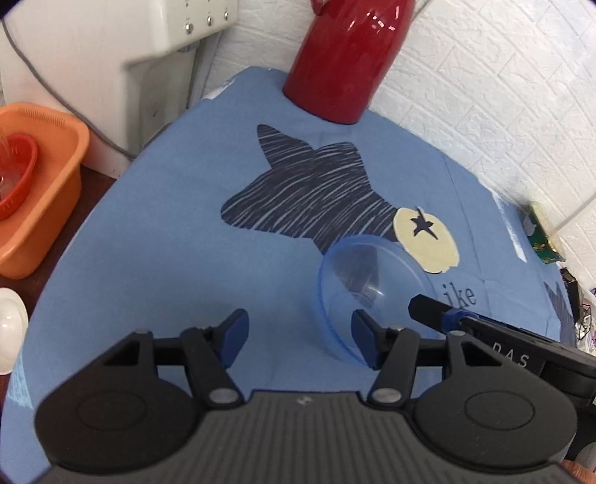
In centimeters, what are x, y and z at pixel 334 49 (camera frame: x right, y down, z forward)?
(3.5, -26.2, 30.0)

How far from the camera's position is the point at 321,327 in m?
0.196

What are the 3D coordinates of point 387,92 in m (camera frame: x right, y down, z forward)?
(0.144, -0.281, 0.434)

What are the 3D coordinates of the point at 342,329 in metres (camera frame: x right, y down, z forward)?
(0.026, 0.061, 0.200)

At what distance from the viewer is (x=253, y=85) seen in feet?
1.180

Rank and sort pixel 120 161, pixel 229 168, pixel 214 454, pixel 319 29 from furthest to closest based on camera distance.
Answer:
1. pixel 120 161
2. pixel 319 29
3. pixel 229 168
4. pixel 214 454

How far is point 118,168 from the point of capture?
14.38 inches

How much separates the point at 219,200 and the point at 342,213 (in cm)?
11.9

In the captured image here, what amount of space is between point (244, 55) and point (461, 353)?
0.535 metres

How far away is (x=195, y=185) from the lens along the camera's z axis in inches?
8.75

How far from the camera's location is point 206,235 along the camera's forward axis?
0.660ft

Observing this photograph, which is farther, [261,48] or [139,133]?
[261,48]

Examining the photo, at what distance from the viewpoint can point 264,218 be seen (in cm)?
23.0

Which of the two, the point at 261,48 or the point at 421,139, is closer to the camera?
the point at 261,48

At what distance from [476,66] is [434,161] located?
0.206m

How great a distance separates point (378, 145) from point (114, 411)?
16.60 inches

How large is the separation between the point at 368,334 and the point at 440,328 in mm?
76

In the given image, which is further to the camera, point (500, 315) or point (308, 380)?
point (500, 315)

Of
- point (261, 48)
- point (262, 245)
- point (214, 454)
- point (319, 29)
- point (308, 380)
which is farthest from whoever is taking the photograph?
point (261, 48)

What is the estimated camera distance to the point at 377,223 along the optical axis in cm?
28.4

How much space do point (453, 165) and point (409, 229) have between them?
0.286 m

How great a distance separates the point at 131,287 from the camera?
0.157m

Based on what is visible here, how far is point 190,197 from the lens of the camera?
214 millimetres
